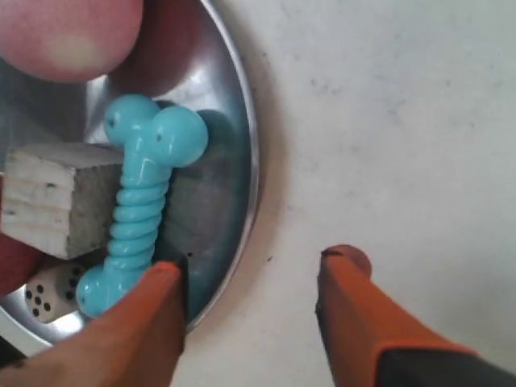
Find the gripper displacement, left-right and up-down in the camera view, that aligns it with the plate at column 183, row 62. (in inches)
It needs 1.4 in to the left and 2.2 in up.
